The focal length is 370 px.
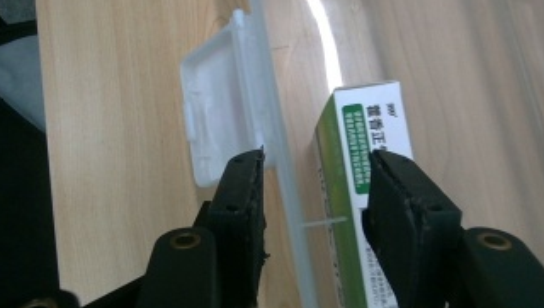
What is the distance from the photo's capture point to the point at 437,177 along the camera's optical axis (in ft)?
0.774

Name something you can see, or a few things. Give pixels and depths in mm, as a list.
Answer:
- green-and-white box [352, 176]: 144 mm

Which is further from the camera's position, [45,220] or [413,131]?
[45,220]

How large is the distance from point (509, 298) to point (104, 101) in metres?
0.252

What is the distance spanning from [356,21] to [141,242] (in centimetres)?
20.5

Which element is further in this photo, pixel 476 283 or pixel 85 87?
pixel 85 87

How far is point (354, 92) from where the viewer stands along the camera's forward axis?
0.149 metres

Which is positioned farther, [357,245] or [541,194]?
[541,194]

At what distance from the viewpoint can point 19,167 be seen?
0.306 m

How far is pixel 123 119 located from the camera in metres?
0.248

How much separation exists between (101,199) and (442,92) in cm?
23.5

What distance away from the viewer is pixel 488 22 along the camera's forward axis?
0.837ft

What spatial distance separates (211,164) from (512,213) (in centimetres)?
19.4

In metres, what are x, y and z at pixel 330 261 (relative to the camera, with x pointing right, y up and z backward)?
(0.036, -0.066, -0.225)

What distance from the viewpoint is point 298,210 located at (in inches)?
9.25

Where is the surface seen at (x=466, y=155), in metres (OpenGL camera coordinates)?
(0.128, -0.001, -0.238)

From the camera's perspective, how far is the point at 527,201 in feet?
0.759

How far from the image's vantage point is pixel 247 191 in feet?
0.264
